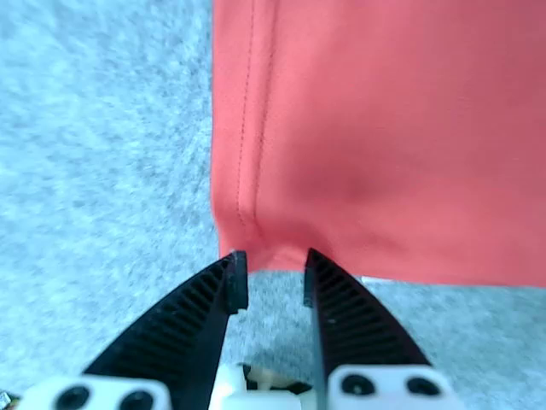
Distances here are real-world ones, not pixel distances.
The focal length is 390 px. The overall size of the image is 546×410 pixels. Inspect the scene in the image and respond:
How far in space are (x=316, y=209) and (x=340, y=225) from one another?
0.57 inches

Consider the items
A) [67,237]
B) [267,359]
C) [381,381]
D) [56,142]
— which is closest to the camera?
[381,381]

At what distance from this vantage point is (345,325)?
0.09 meters

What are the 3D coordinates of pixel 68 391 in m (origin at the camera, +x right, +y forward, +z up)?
(-0.036, 0.071, -0.035)

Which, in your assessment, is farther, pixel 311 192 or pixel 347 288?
pixel 311 192

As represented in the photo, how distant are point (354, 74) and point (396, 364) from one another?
9.1 cm

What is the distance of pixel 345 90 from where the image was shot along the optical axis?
0.439 feet

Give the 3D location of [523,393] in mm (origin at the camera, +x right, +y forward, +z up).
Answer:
(158, 233, -116)

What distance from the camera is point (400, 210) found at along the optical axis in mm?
159

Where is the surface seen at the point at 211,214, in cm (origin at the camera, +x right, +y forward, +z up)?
(-2.2, 16.5, -0.6)

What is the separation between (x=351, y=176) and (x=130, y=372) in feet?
0.34

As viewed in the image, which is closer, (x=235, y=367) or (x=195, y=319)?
(x=195, y=319)

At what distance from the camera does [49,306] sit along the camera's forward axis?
0.19 meters

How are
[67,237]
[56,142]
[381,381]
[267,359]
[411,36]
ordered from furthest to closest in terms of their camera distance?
[267,359] > [67,237] > [56,142] > [411,36] > [381,381]

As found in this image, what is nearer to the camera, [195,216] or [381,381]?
[381,381]

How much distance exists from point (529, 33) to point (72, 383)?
16.0 centimetres

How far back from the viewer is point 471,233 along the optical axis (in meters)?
0.16

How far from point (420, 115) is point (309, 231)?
0.06 meters

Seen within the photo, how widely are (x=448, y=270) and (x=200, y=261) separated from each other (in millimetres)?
112

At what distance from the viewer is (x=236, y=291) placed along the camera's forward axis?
12.2 centimetres

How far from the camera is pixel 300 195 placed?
150 millimetres

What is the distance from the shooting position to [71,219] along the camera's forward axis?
166 millimetres

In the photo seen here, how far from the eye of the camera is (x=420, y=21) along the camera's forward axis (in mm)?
122
